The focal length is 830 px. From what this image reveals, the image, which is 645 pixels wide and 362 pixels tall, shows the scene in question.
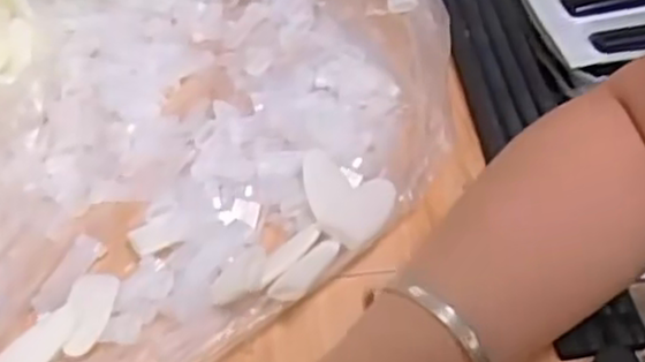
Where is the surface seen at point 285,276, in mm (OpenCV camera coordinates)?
(-17, 44, 386)

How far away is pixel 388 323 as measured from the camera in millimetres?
293

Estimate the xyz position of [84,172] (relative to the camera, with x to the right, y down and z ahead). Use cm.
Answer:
(-12.9, -0.5, 44.8)

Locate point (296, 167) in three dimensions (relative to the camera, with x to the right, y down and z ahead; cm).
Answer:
(-1.4, -0.7, 44.3)

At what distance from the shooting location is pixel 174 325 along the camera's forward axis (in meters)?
0.384

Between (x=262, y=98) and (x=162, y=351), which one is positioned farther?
(x=262, y=98)

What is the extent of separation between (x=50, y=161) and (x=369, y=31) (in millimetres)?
194

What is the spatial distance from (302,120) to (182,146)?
0.223 ft

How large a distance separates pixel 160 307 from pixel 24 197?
0.107m

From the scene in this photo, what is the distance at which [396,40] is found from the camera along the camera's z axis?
478 millimetres

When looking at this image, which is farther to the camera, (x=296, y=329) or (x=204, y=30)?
(x=204, y=30)

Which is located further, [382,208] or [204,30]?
[204,30]

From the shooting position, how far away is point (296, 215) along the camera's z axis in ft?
1.394

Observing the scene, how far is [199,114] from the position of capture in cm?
46.8

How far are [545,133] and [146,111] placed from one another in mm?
228

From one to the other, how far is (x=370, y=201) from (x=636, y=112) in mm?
129

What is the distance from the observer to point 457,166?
44.9 cm

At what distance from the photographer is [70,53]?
1.619ft

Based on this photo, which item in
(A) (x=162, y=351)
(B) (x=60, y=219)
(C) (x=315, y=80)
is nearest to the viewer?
(A) (x=162, y=351)

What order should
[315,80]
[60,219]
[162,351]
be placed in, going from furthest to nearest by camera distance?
[315,80] → [60,219] → [162,351]

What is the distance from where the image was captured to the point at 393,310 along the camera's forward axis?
11.68 inches

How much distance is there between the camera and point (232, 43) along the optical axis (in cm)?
52.5

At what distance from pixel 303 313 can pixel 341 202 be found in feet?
0.189
